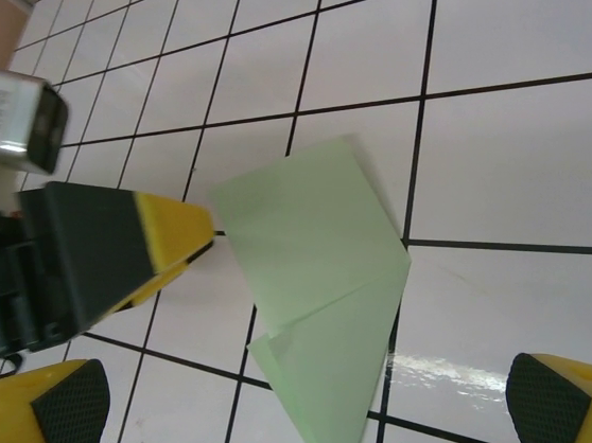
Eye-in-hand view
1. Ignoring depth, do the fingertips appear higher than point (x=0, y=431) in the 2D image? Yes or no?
Yes.
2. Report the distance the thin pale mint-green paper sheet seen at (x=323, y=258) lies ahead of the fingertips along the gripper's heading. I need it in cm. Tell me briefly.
Something like 17.1 cm.
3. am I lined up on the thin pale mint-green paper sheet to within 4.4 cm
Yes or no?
No.
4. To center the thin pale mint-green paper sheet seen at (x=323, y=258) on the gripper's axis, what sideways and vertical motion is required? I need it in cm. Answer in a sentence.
Move the gripper 1.4 cm to the right and 7.1 cm down.
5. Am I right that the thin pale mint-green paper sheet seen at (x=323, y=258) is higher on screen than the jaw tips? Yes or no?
Yes.
